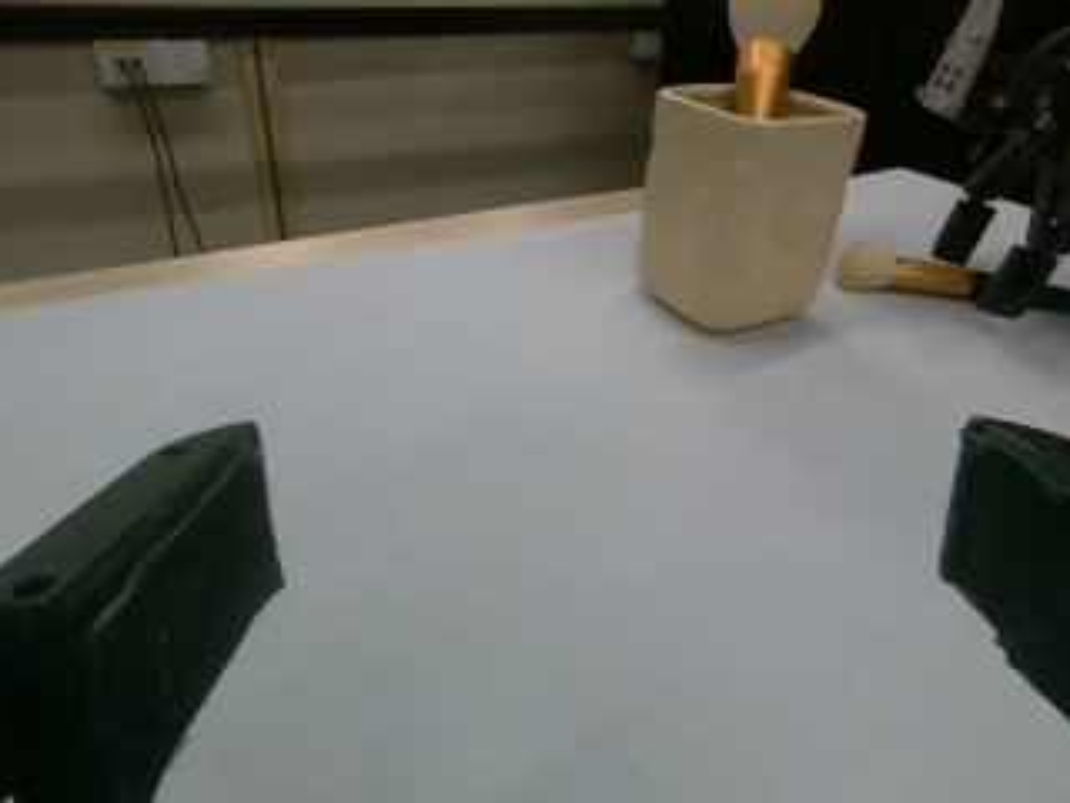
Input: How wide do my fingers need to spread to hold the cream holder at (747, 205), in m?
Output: Close to 0.099 metres.
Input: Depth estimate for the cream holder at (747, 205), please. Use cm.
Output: Approximately 33.5 centimetres.
